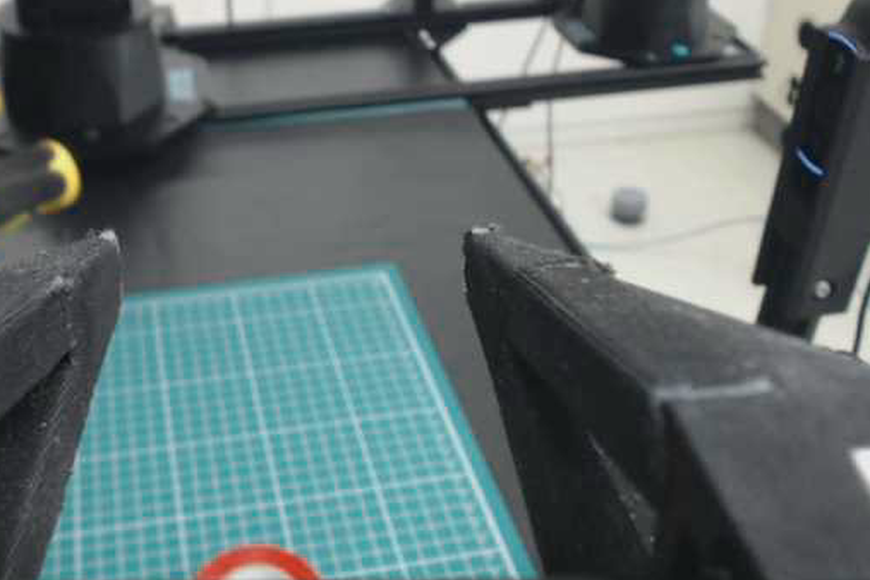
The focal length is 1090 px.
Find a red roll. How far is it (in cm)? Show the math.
Position in the image: (251, 561)
Edges: (205, 564), (311, 564)
Size in the image = 311 − 205 = 106 px
True size ≈ 4.7 cm
Distance = focal length × true size / size in the image = 1090 × 4.7 / 106 = 48.3 cm
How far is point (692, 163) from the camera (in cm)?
215.6
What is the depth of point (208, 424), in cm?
58.8
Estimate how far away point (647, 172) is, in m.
2.128
